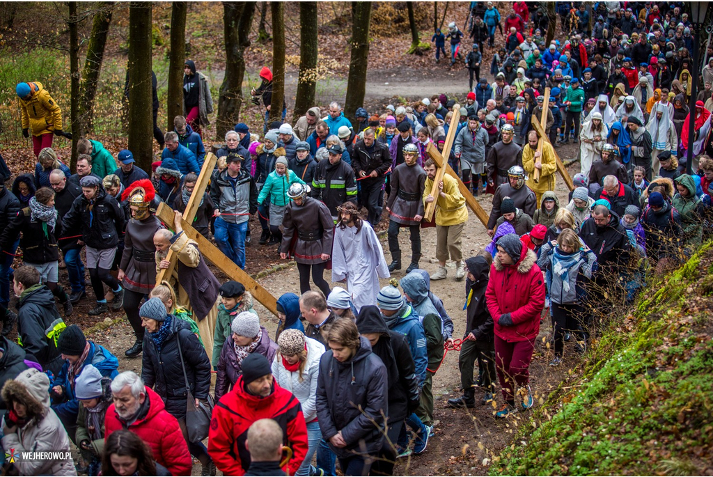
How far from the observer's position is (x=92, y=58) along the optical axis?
13.3m

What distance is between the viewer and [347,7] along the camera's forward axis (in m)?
31.2

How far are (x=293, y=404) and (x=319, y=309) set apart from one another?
4.63 feet

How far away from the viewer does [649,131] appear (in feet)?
47.0

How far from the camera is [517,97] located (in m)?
16.7

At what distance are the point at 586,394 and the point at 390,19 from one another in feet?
91.1

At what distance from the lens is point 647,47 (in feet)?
68.4

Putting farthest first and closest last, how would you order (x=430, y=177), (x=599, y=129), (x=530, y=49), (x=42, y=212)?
(x=530, y=49) → (x=599, y=129) → (x=430, y=177) → (x=42, y=212)

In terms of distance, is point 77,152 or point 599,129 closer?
point 77,152

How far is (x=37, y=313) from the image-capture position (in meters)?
6.98

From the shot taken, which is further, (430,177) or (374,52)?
(374,52)

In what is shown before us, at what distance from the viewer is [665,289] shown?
7.04m

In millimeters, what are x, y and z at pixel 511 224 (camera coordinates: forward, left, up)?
(9523, -2183, 196)

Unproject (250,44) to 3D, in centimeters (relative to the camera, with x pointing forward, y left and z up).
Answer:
(2605, 409, 746)

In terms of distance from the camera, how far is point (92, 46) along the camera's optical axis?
43.8 ft

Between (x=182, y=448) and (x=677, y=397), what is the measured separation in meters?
3.61

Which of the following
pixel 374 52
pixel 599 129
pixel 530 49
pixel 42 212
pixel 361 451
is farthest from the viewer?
pixel 374 52

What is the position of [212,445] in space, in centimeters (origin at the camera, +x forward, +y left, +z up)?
(486, 103, -149)

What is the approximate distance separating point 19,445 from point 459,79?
23.0 metres

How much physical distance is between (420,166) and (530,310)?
186 inches

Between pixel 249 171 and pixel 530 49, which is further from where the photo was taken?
pixel 530 49

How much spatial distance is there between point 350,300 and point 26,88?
8.38m

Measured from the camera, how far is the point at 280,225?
10820mm
